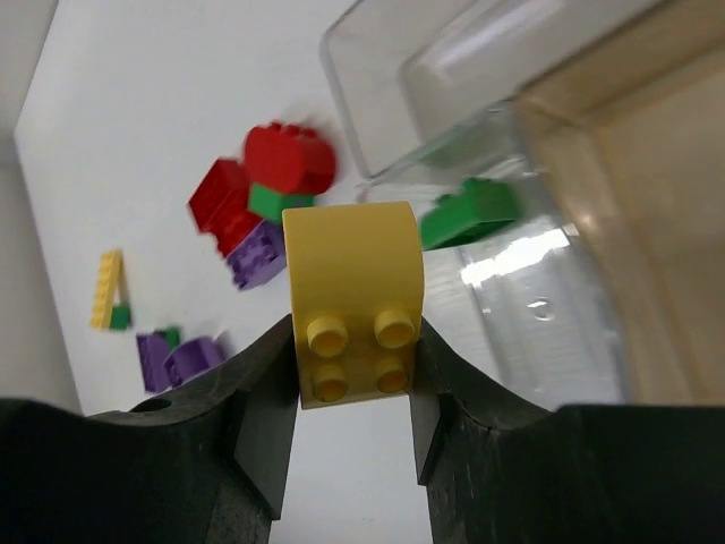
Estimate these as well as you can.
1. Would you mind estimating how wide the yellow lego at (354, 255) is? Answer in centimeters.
3.0 centimeters
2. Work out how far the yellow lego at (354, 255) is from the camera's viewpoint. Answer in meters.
0.098 meters
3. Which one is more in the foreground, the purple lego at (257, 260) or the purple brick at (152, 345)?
The purple lego
